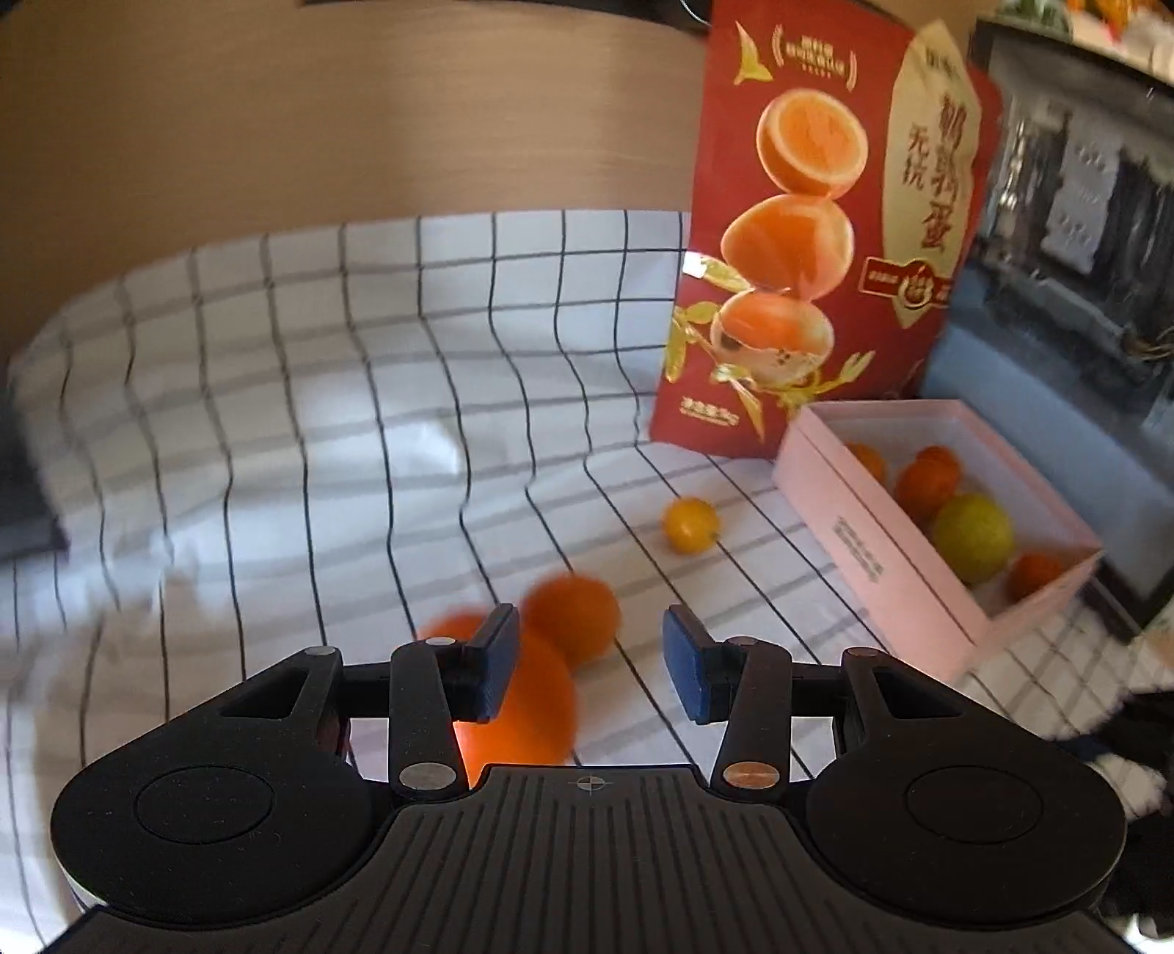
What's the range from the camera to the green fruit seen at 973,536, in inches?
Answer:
11.8 in
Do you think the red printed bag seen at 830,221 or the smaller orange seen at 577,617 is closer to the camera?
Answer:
the smaller orange
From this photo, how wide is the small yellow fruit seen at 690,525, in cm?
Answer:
3.6 cm
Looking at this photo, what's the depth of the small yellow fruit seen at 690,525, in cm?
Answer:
31.5 cm
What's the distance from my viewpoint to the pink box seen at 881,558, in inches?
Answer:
11.4 in
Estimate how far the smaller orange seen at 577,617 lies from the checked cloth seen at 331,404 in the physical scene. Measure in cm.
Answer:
17.6 cm
